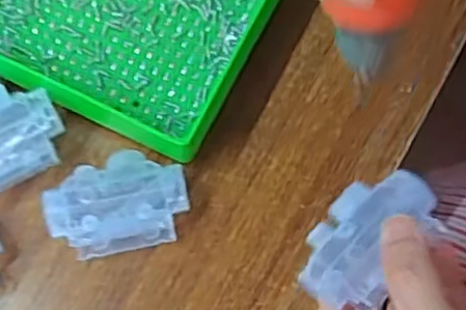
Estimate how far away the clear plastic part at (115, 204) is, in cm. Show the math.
Endpoints: (44, 217), (186, 187)
Real size: about 7.3 cm
Apparent size = sqrt((186 - 44)^2 + (217 - 187)^2) = 145 px
Focal length: about 710 px
Depth = focal length * real size / apparent size = 710 * 7.3 / 145 = 35.7 cm
